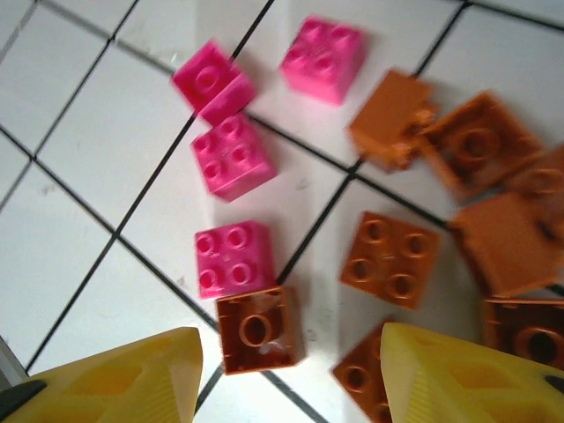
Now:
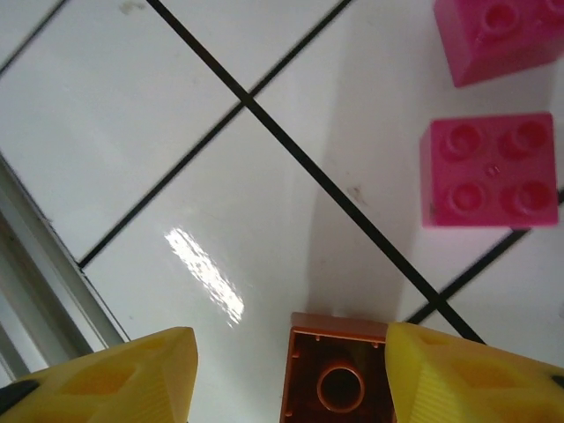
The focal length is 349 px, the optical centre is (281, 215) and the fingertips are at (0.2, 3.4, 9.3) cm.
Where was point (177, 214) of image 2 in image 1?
[84, 317]
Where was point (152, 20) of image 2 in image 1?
[59, 197]
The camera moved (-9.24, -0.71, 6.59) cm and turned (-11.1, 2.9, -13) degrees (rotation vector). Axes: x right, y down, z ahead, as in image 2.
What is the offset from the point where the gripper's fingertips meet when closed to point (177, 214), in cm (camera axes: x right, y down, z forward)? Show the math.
Same point in image 1: (84, 317)
Lens distortion: small
With the camera's turn undone = (84, 317) rotated by (11.1, -2.9, 13) degrees = (55, 201)
Parallax in x = 55 - 177 = -122 px
Pixels from centre = 55 - 281 = -226 px
Depth = (focal length * move right - pixels from centre * move ahead) / parallax = (349 * (-9.24) - (-226) * 6.59) / (-122) = (-3224.76 - (-1489.34)) / (-122) = -1735.42 / (-122) = 14.2 cm
Right of the camera = (x - centre x) * depth / focal length = (177 - 281) * 14.2 / 349 = -4.2 cm
Down from the camera = (y - centre y) * depth / focal length = (214 - 215) * 14.2 / 349 = 0.0 cm
From the fingertips = (right, down, depth) - fingertips = (-4.2, 0.0, 14.2) - (0.2, 3.4, 9.3) = (-4.4, -3.4, 4.9) cm
Between the fingers? no
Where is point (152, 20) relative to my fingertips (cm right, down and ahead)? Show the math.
Same point in image 1: (59, 197)
Lens distortion: small
With the camera's turn undone = (59, 197) rotated by (11.1, -2.9, 13) degrees = (41, 70)
Parallax in x = 41 - 152 = -111 px
Pixels from centre = 41 - 281 = -240 px
Depth = (focal length * move right - pixels from centre * move ahead) / parallax = (349 * (-9.24) - (-240) * 6.59) / (-111) = (-3224.76 - (-1581.6)) / (-111) = -1643.16 / (-111) = 14.8 cm
Right of the camera = (x - centre x) * depth / focal length = (152 - 281) * 14.8 / 349 = -5.5 cm
Down from the camera = (y - centre y) * depth / focal length = (20 - 215) * 14.8 / 349 = -8.3 cm
From the fingertips = (right, down, depth) - fingertips = (-5.5, -8.3, 14.8) - (0.2, 3.4, 9.3) = (-5.7, -11.7, 5.5) cm
Between the fingers? no
